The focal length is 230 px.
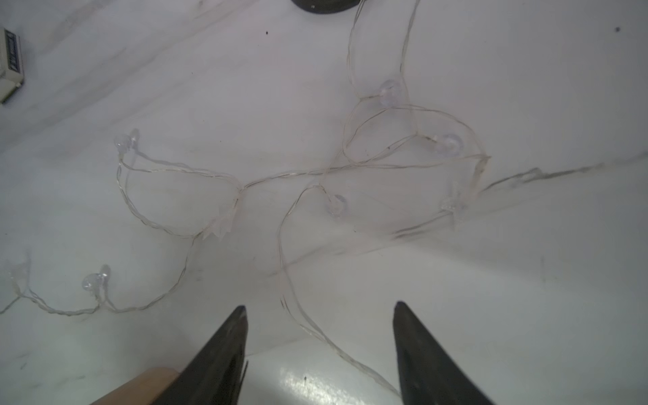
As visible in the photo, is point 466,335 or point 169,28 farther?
point 169,28

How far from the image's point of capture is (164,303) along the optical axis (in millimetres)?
214

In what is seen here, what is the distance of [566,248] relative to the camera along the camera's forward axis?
0.129m

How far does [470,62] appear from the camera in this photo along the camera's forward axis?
0.508 feet

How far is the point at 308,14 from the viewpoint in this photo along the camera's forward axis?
199mm

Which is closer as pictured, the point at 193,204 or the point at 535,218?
the point at 535,218

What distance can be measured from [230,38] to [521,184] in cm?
26.6

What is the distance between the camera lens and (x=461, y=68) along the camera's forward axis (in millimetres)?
156

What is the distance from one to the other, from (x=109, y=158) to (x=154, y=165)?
0.238 ft

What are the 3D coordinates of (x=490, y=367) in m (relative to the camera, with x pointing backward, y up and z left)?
(-0.134, -0.097, -0.104)

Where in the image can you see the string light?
(349,164)

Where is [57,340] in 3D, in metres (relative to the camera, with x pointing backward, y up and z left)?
(-0.255, -0.154, 0.292)

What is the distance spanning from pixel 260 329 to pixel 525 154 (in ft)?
0.718

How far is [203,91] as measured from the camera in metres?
0.227

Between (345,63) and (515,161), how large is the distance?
0.136 meters

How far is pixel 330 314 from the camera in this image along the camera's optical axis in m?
0.166

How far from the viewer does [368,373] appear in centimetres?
15.4

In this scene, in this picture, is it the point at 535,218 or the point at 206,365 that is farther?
the point at 535,218
